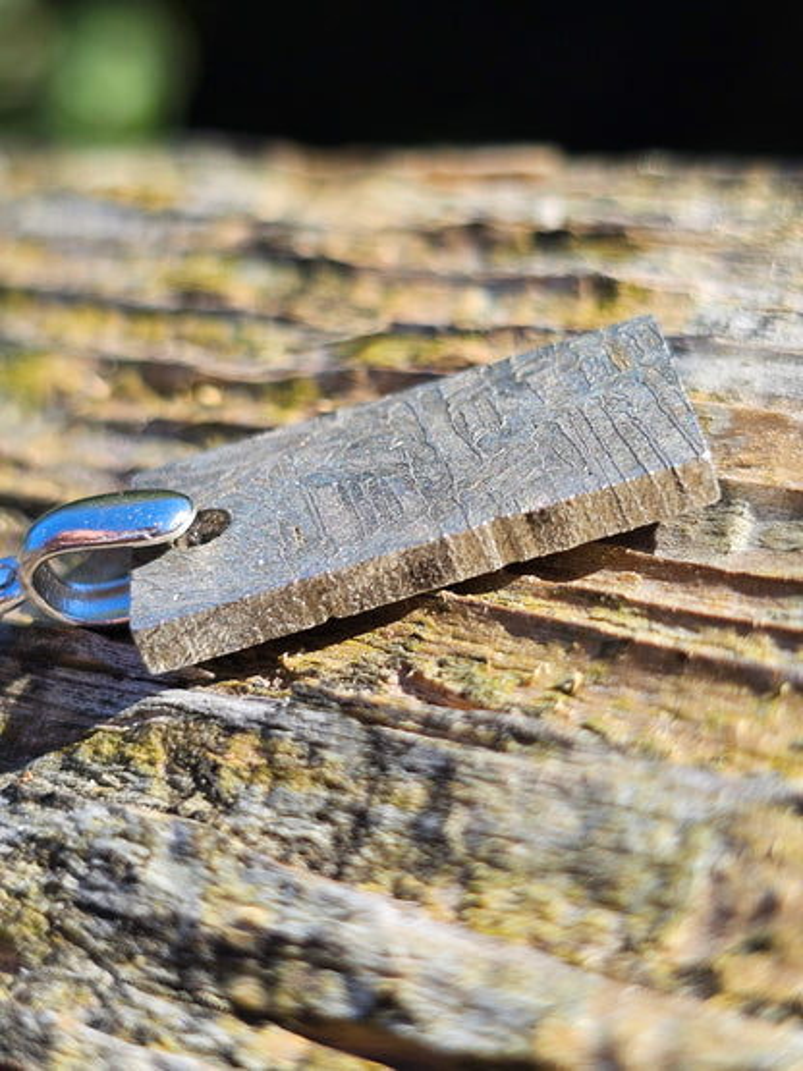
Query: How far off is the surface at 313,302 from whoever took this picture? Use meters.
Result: 0.099 meters
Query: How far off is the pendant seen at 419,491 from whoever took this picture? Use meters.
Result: 0.075 meters
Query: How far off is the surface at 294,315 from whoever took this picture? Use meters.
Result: 0.098 meters
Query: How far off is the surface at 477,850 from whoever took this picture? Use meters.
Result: 0.066 meters
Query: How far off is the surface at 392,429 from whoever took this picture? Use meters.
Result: 0.080 meters
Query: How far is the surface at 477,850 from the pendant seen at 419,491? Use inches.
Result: 0.6 inches
